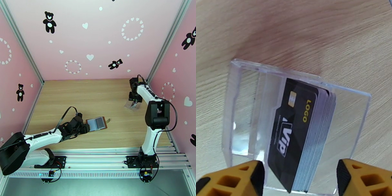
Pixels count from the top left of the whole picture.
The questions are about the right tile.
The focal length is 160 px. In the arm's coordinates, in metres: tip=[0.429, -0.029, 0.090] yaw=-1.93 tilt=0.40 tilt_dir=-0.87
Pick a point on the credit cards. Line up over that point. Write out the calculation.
Credit cards: at (301, 132)
Spot straight below the gripper: (296, 153)
Gap right in the image: about 0.004 m
Gap up in the image: about 0.015 m
Image right, in the arm's axes = (cos(yaw), sin(yaw)) = (cos(-1.93), sin(-1.93)) = (-0.352, -0.936)
Image up, in the arm's axes = (-sin(yaw), cos(yaw)) = (0.936, -0.352)
Move = gap right * image right + gap up * image up = 0.004 * (-0.352, -0.936) + 0.015 * (0.936, -0.352) = (0.013, -0.009) m
New position = tip + move = (0.429, -0.029) + (0.013, -0.009) = (0.442, -0.038) m
Distance to move = sqrt(0.013^2 + (-0.009)^2) = 0.016 m
Lined up before the move (within 0.02 m)? 0.016 < 0.02, so yes
